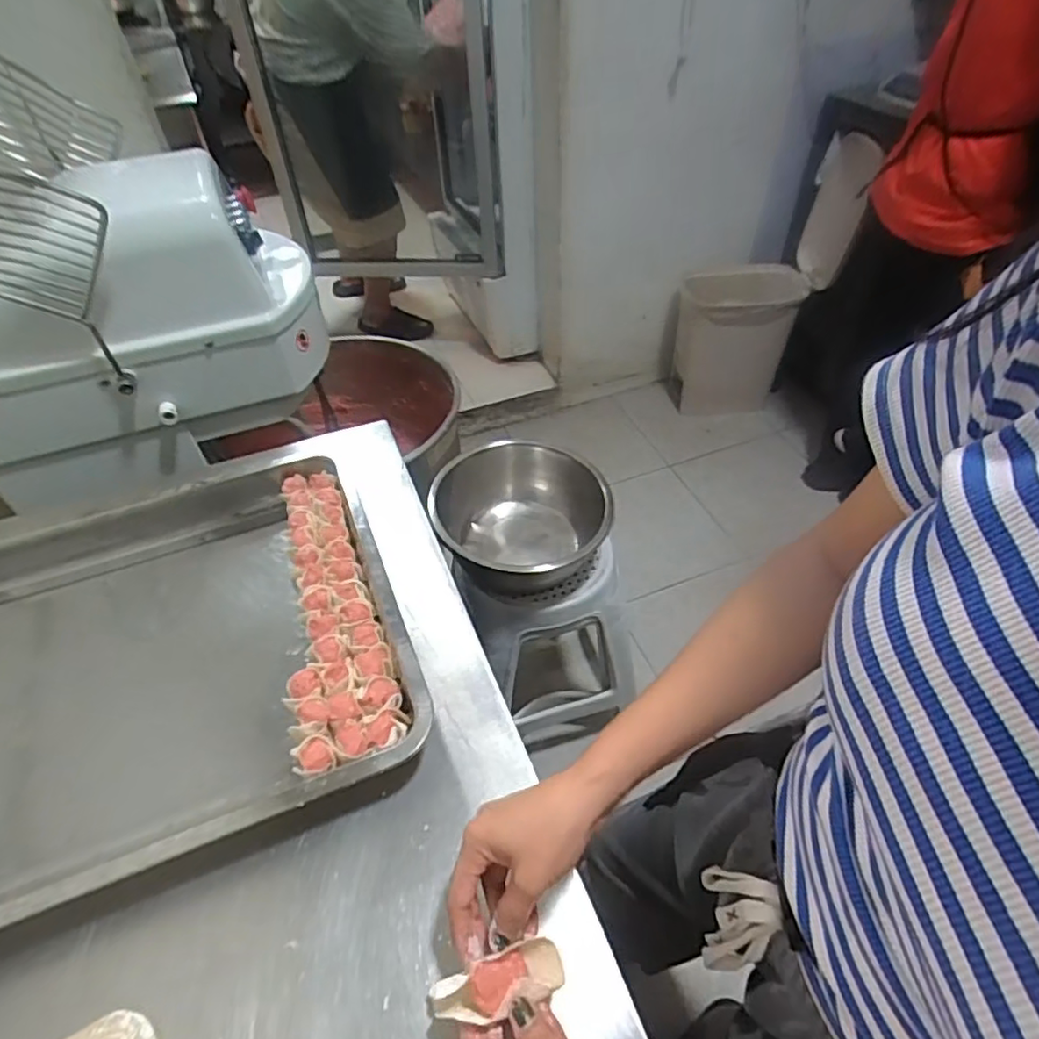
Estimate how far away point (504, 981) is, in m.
0.368
